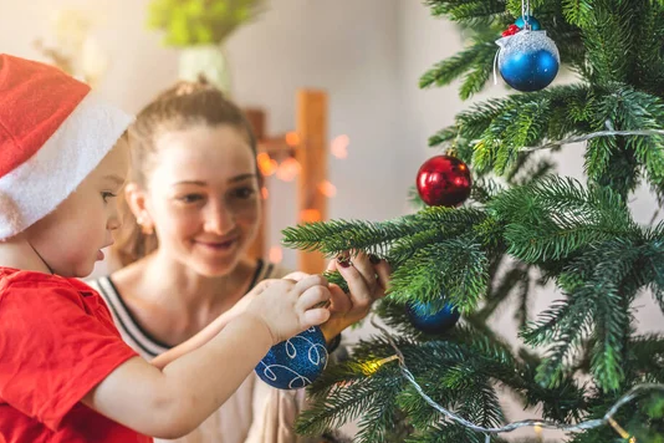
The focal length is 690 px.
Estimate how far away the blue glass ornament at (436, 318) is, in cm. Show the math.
Opposite edges: (407, 314), (460, 314)
Physical size ~ 5.6 cm
Apparent size = 460 - 407 = 53 px
Distance = focal length * physical size / apparent size = 690 * 5.6 / 53 = 72.9 cm
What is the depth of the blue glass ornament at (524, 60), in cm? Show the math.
Opposite edges: (497, 60), (559, 60)
Physical size ~ 5.7 cm
Apparent size = 559 - 497 = 62 px
Distance = focal length * physical size / apparent size = 690 * 5.7 / 62 = 63.4 cm
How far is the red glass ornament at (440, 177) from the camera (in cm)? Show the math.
Opposite edges: (415, 181), (472, 181)
Physical size ~ 6.1 cm
Apparent size = 472 - 415 = 57 px
Distance = focal length * physical size / apparent size = 690 * 6.1 / 57 = 73.8 cm
